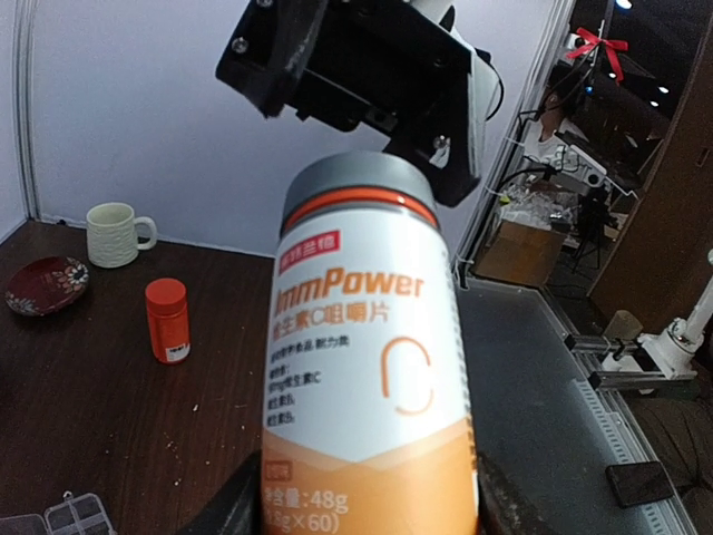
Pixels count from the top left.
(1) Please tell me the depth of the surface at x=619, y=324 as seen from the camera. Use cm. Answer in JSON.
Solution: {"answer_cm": 216.0}
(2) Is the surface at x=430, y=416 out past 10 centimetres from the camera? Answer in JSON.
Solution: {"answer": false}
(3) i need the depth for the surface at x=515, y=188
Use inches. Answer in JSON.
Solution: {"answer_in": 29.0}
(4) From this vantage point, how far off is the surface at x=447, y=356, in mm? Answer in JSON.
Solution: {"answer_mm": 80}
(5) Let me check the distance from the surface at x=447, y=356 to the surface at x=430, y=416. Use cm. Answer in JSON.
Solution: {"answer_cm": 1.5}
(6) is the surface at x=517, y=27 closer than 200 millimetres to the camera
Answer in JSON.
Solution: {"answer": false}
